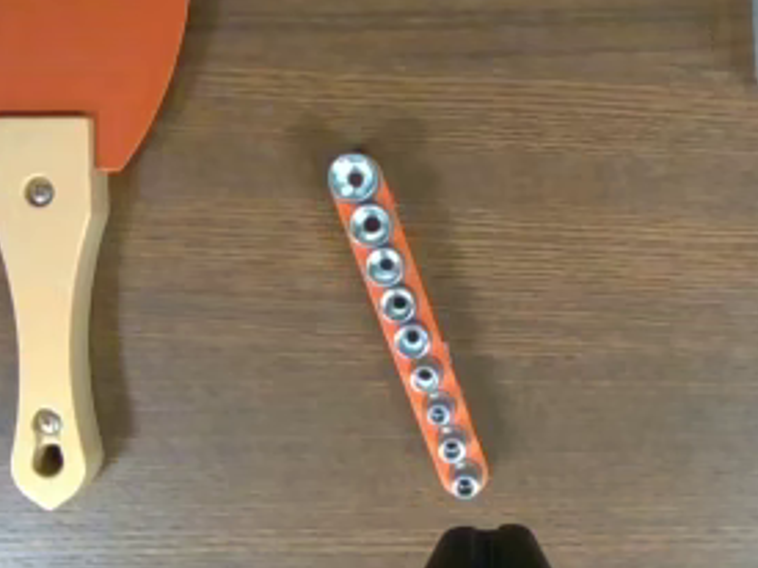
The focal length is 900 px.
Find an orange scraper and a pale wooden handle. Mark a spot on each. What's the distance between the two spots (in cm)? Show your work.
Orange scraper: pixel (37, 34), depth ≈ 28.9 cm
Pale wooden handle: pixel (42, 180), depth ≈ 29.0 cm
Gap in the image plane ≈ 4.7 cm
Depth gap = 29.0 − 28.9 = 0.1 cm
Distance = √(gap in the image plane² + depth gap²) = √(4.7² + 0.1²) = 4.7 cm
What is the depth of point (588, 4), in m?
0.308
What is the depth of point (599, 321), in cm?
31.3
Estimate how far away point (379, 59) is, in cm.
30.6
